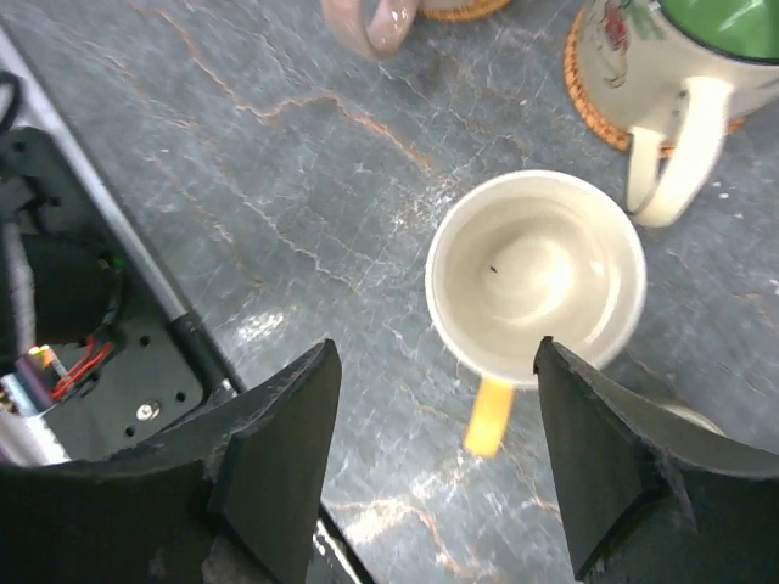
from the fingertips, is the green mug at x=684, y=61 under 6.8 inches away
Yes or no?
yes

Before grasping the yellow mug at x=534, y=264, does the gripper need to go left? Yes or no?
no

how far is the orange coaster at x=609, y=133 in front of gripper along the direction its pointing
Around 6.6 inches to go.

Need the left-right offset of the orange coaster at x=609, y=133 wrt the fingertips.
Best guess: 3.6 inches to the right.

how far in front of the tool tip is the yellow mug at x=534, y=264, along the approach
Close to 4.4 inches.

